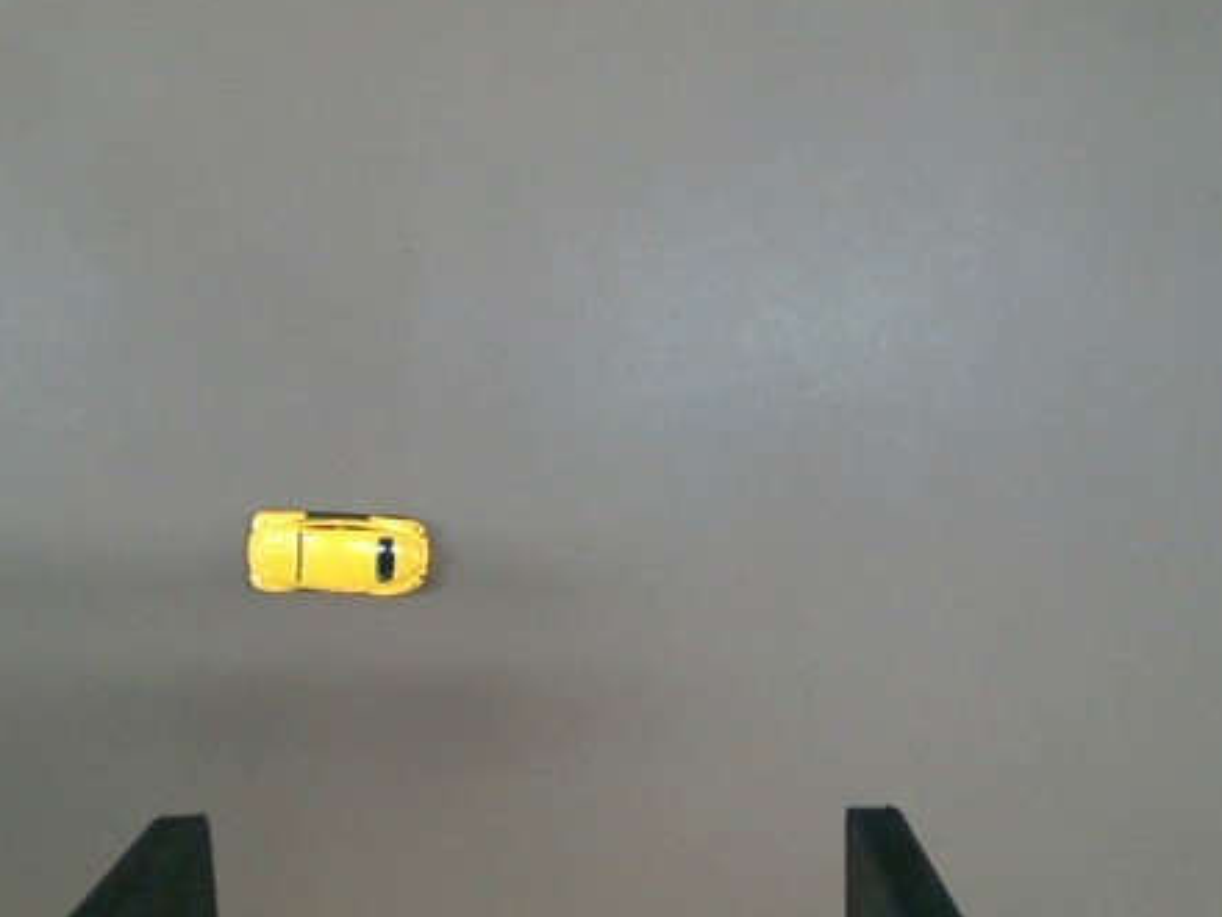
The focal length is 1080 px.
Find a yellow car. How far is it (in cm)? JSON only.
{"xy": [304, 548], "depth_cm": 61.1}
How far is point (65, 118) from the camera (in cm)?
64.5
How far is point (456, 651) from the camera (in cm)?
64.8
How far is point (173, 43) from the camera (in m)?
0.644
